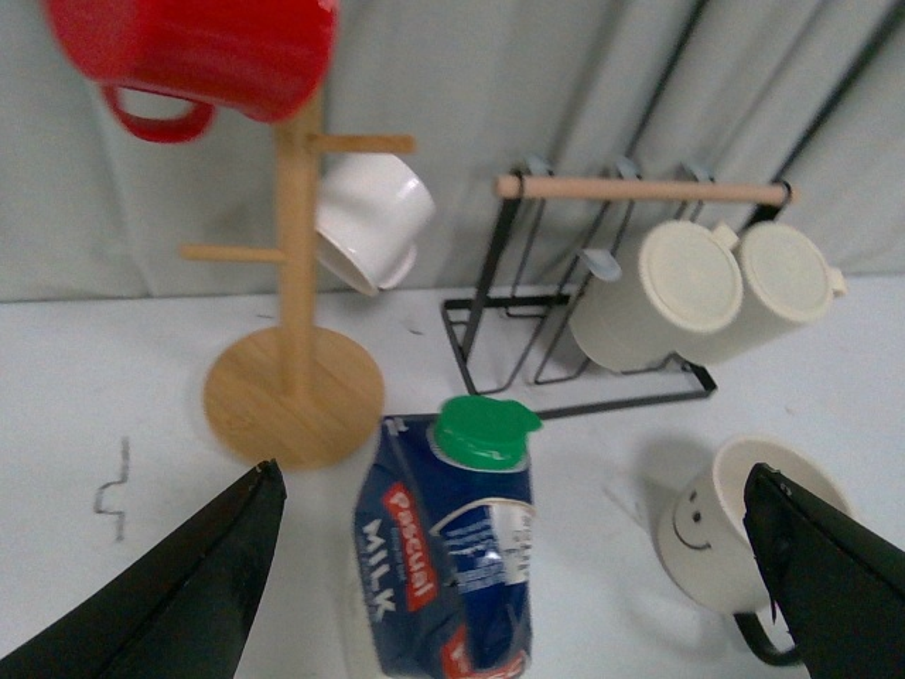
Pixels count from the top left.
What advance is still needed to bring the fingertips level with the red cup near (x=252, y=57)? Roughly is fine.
~13 cm

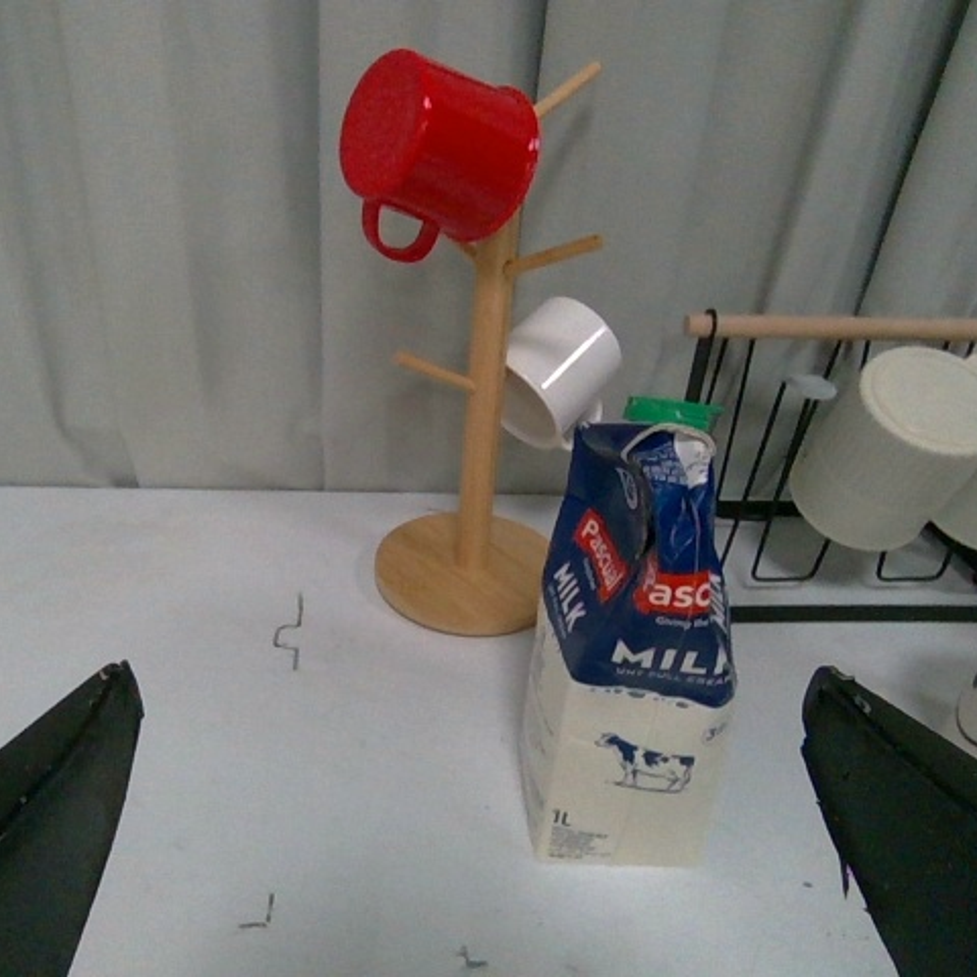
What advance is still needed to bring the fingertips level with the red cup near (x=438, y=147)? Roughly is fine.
~30 cm

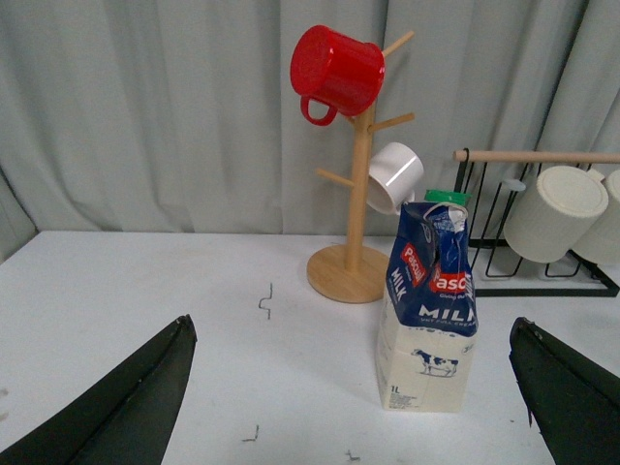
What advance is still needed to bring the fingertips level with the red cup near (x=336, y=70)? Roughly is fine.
~30 cm

